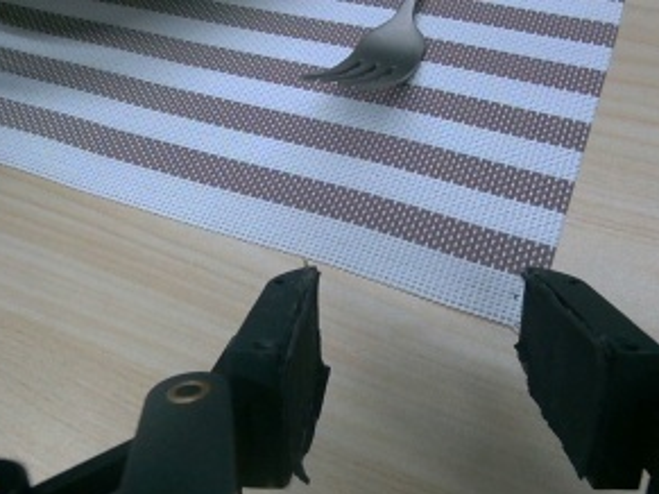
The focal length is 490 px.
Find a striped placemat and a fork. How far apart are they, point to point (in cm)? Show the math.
Striped placemat: pixel (139, 98), depth ≈ 17.7 cm
Fork: pixel (383, 62), depth ≈ 16.4 cm
Offset across the image ≈ 8.9 cm
Depth offset = 17.7 - 16.4 = 1.3 cm
Distance = √(offset across the image² + depth offset²) = √(8.9² + 1.3²) = 9.0 cm
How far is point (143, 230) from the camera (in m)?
0.153
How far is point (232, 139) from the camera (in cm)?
16.4
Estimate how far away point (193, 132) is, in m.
0.167
